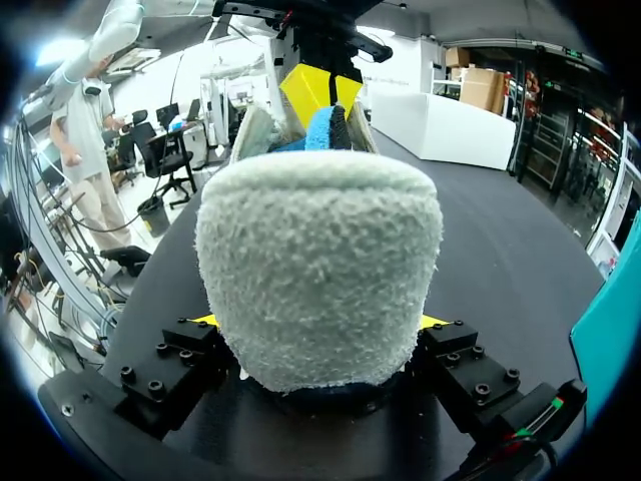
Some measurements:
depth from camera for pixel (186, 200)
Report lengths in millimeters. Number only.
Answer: 1746
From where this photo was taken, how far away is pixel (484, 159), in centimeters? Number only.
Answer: 38.1
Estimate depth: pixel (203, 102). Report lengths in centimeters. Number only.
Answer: 151.5
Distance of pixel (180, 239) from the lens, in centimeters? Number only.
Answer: 19.3
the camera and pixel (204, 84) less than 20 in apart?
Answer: nope
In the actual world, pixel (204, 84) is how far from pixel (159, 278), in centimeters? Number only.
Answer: 201.6
